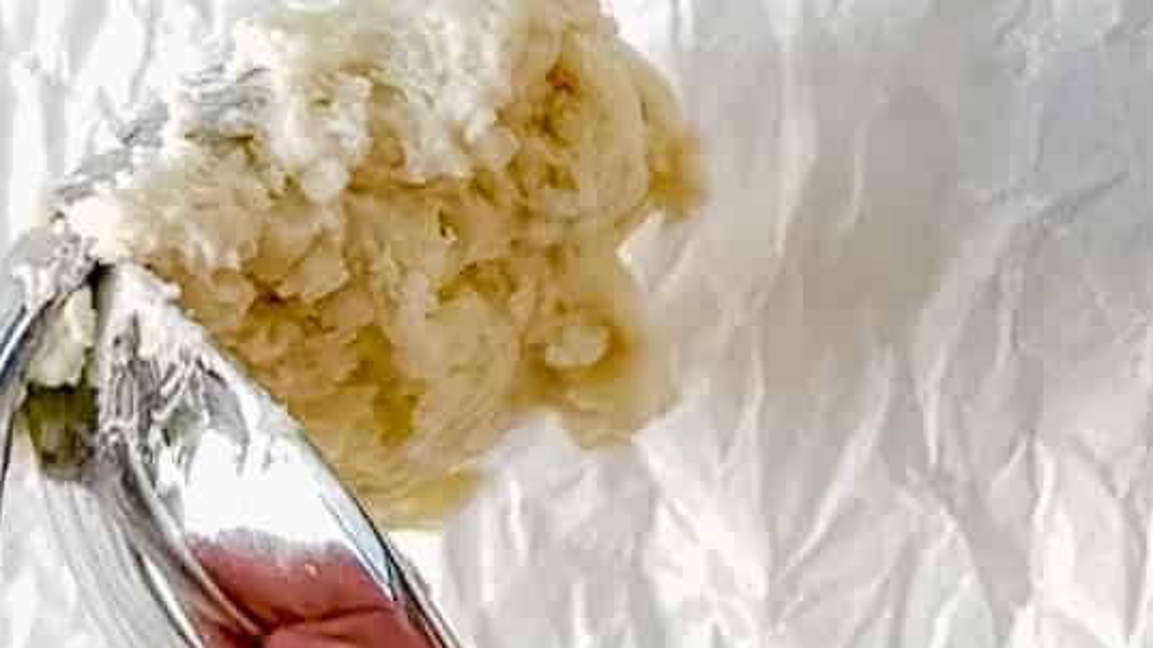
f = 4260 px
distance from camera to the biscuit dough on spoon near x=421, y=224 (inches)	13.3
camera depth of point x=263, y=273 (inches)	12.9
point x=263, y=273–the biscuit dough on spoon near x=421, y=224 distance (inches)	0.6
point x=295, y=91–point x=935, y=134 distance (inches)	2.6
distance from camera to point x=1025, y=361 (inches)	14.6
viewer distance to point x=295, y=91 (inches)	13.1
